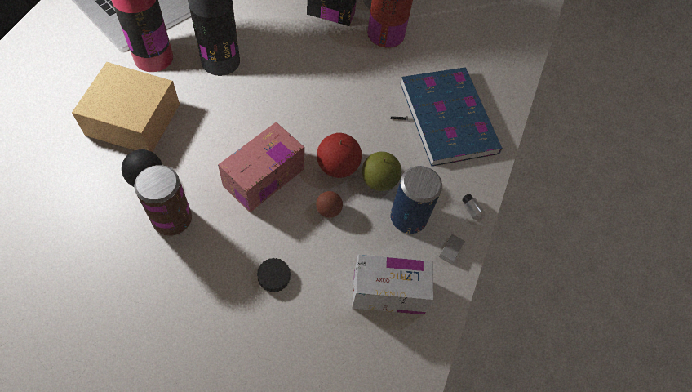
Question: please estimate depth for the can @ <163, 199>
Use centimetres.
Answer: Close to 83.1 centimetres.

Question: What's the distance to the spot at pixel <339, 210> from the camera position in centimetres?
Answer: It's about 94.7 centimetres away.

Question: What's the distance from my viewpoint to the spot at pixel <117, 74> in centimetres?
Answer: Looks like 100.0 centimetres.

Question: Estimate depth: the box @ <262, 167>. Use centimetres.
Answer: Roughly 92.5 centimetres from the viewpoint.

Question: Please give distance of the box @ <262, 167> from the ball @ <329, 204>. Use centimetres.
Answer: That's roughly 12.7 centimetres.

Question: Quick one: the spot at pixel <626, 164> nearer the lens than the spot at pixel <436, 318>?
Answer: no

Question: Looking at this photo, what's the depth of the spot at pixel <426, 276> in centimetres?
Answer: Somewhere near 85.4 centimetres.

Question: Report the depth value at the ball @ <329, 204>. Use centimetres.
Answer: The ball @ <329, 204> sits about 93.5 centimetres away.

